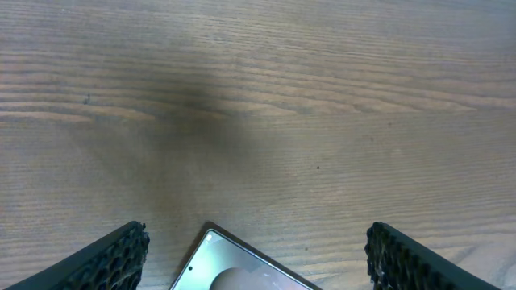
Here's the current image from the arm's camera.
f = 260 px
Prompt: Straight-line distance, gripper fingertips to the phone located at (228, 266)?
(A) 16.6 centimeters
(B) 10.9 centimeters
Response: (A)

